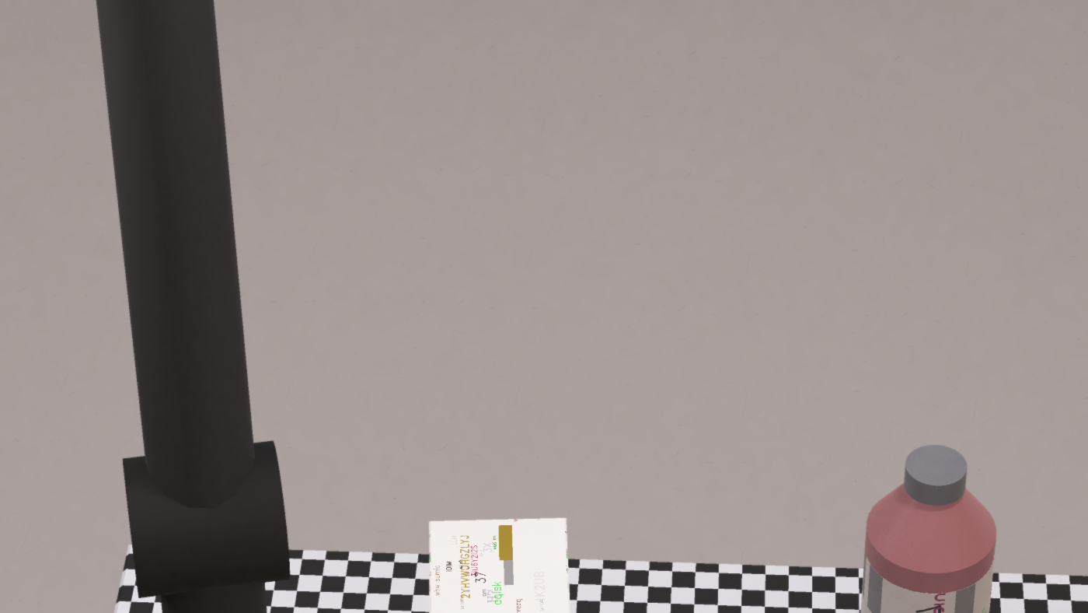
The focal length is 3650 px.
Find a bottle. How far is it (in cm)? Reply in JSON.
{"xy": [929, 541], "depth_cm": 177.9}
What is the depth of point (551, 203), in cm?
326.1
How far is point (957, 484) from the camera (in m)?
1.771
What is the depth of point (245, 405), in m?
1.657
